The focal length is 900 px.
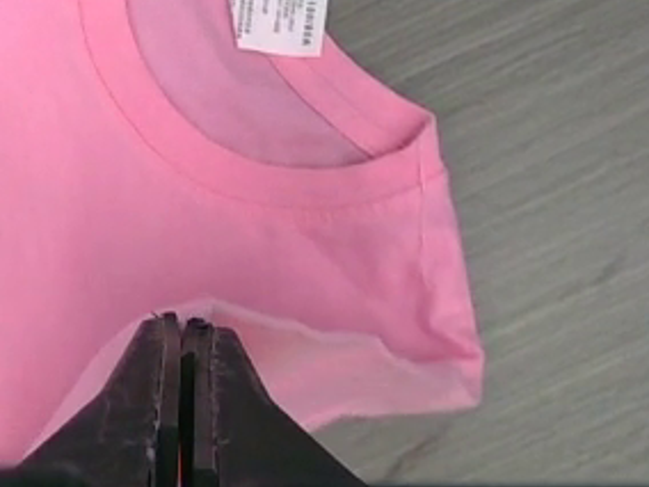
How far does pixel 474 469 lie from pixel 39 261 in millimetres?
186

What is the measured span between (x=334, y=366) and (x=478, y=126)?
10.8cm

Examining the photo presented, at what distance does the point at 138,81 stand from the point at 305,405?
0.139 m

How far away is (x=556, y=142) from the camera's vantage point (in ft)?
1.163

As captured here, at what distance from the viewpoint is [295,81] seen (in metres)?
0.345

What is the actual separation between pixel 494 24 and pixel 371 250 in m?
0.100

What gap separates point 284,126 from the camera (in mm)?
343

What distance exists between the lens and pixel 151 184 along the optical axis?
342mm

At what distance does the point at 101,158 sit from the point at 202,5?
2.81 inches

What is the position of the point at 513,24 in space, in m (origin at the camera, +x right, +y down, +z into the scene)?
(0.071, -0.084, 0.354)

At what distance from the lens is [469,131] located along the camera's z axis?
0.353 m

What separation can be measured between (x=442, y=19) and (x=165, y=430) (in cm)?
28.6

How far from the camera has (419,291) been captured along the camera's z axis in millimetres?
346

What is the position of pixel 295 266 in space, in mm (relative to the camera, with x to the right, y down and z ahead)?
(-11, 9, 344)

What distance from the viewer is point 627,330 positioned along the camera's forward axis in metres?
0.356

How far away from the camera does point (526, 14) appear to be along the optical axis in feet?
1.163

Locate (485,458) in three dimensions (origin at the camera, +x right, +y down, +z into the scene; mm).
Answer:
(61, 82, 352)

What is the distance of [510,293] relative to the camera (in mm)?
353
